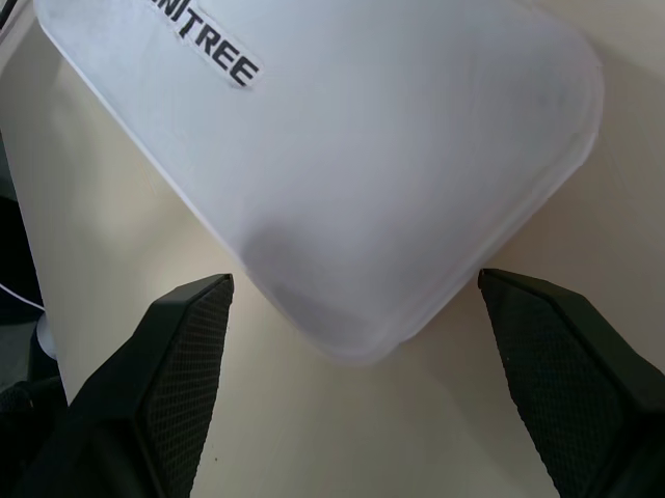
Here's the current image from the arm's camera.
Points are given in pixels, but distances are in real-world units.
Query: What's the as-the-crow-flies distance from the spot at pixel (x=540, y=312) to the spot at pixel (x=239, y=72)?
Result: 0.102 m
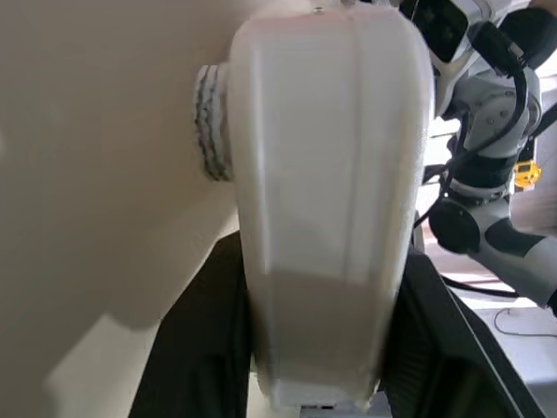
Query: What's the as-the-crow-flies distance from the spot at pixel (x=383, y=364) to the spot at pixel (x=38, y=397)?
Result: 0.070 m
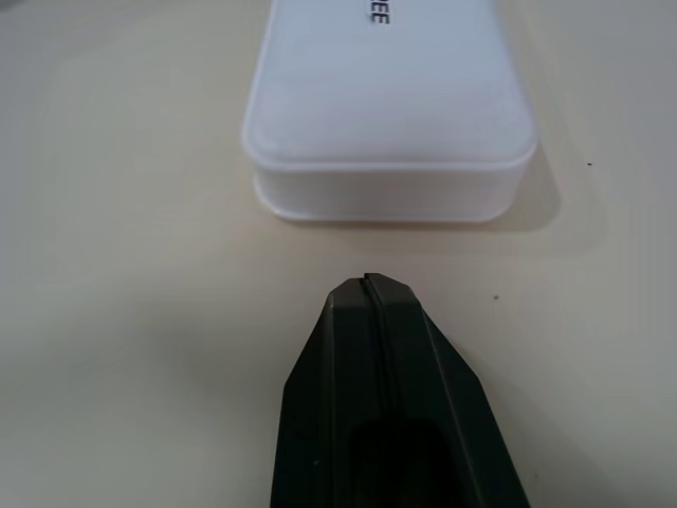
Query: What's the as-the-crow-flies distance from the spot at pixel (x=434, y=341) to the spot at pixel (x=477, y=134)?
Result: 0.051 m
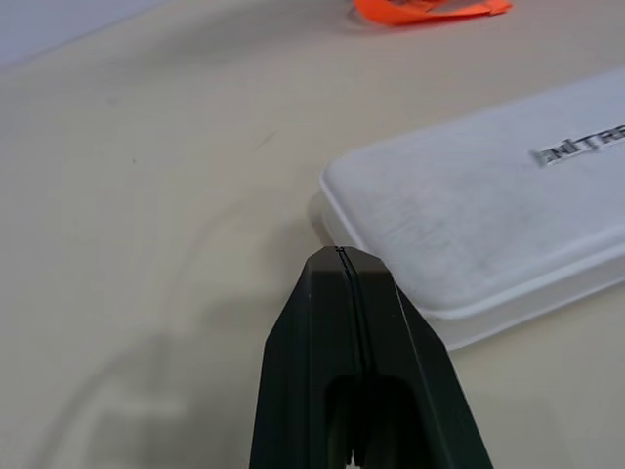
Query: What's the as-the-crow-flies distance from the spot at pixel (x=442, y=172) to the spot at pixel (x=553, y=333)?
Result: 0.063 m
